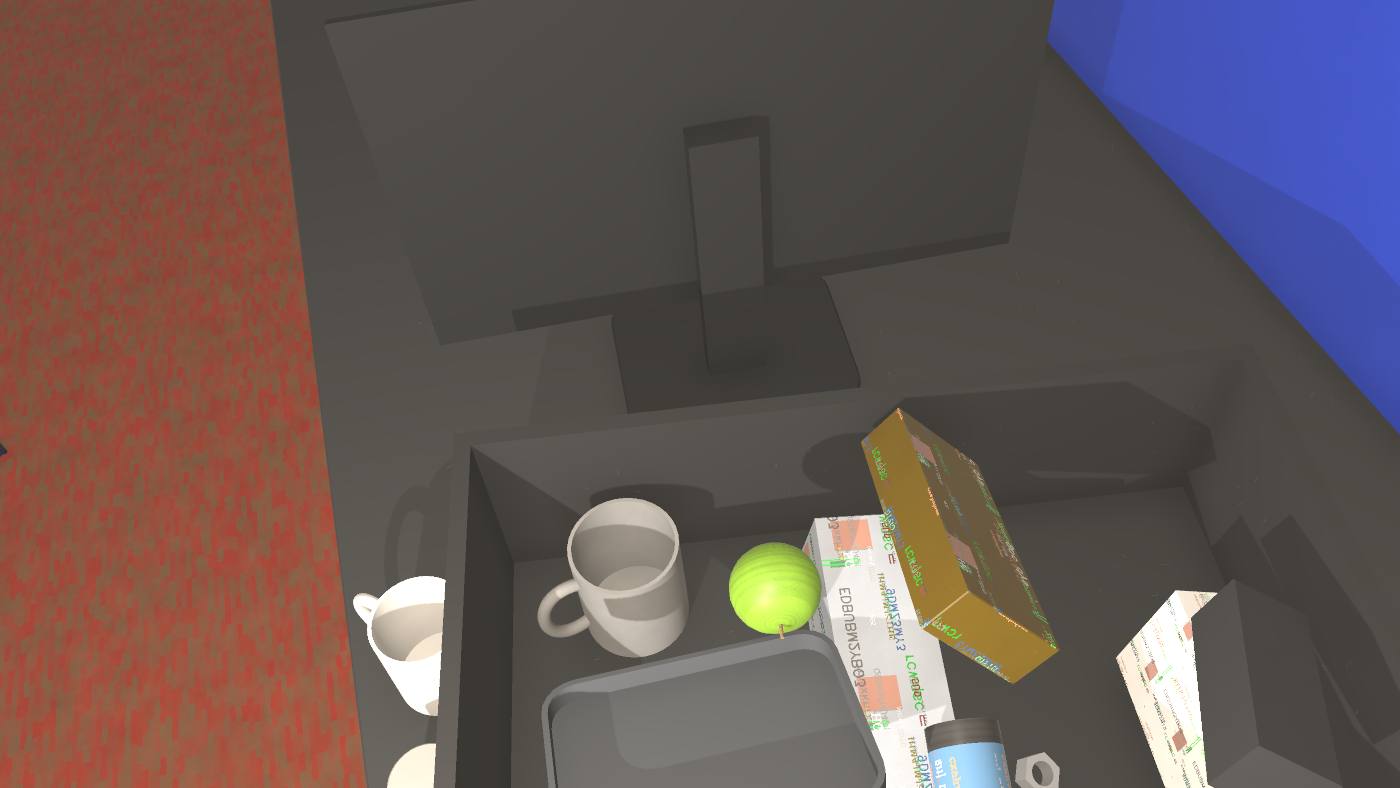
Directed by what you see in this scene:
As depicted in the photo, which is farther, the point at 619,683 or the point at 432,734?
the point at 432,734

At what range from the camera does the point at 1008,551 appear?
2.595 ft

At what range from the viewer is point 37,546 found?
196.6cm

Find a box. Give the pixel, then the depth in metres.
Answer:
(956, 550), 0.724 metres

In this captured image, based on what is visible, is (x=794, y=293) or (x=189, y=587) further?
(x=189, y=587)

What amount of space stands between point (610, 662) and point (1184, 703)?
0.422 m

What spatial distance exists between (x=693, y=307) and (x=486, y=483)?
33.9 centimetres

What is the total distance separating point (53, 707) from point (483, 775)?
4.377 ft

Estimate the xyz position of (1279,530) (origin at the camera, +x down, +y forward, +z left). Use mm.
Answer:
(98, 826, -415)

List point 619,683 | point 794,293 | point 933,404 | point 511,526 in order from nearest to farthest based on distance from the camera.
point 619,683, point 933,404, point 511,526, point 794,293

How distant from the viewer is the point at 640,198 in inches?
37.14

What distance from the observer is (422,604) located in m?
0.905

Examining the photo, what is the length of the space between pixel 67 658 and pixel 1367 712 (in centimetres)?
180.8

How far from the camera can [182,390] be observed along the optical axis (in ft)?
7.123

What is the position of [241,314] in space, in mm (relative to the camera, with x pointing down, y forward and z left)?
(-158, 2289, 910)

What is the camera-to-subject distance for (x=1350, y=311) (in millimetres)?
1024

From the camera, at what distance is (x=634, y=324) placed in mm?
1137

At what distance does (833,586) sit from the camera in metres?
0.799
